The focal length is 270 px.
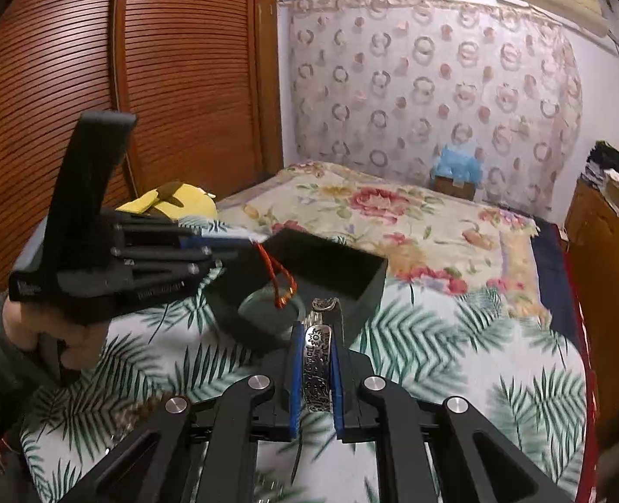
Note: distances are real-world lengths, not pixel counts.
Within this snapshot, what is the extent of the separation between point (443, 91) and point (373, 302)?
1.92 meters

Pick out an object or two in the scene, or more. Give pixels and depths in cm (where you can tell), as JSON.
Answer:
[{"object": "greenish bangle", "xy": [270, 309]}, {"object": "engraved silver cuff", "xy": [316, 367], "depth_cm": 9.4}]

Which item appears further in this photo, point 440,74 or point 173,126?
point 440,74

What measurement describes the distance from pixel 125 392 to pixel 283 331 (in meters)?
0.18

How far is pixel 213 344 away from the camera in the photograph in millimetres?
244

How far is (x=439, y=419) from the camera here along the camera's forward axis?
0.06 metres

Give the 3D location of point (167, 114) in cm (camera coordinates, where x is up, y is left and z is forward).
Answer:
(52.6, 54.0, 81.7)

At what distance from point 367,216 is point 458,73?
1.40 m

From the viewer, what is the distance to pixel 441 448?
53 mm

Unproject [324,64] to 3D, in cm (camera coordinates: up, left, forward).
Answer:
(150.4, -10.9, 175.8)

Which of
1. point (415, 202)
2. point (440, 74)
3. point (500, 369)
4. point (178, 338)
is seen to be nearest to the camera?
point (500, 369)

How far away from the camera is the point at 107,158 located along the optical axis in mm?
89

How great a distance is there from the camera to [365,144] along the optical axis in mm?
1987

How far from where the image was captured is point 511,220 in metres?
0.99

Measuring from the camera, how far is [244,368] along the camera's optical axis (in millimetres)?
221

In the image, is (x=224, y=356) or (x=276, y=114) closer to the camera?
(x=224, y=356)

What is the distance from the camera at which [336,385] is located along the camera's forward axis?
77 millimetres

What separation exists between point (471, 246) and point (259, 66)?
4.177 ft
